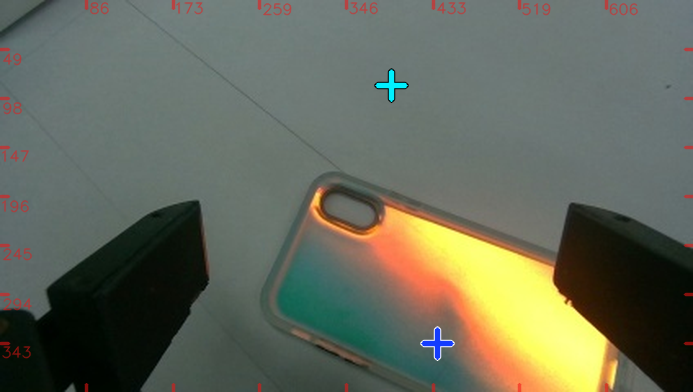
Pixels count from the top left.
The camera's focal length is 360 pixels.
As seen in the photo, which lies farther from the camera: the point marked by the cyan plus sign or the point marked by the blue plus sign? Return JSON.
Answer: {"answer": "point marked by the cyan plus sign"}
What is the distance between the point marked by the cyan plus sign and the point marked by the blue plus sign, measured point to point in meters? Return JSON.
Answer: {"answer_m": 0.133}
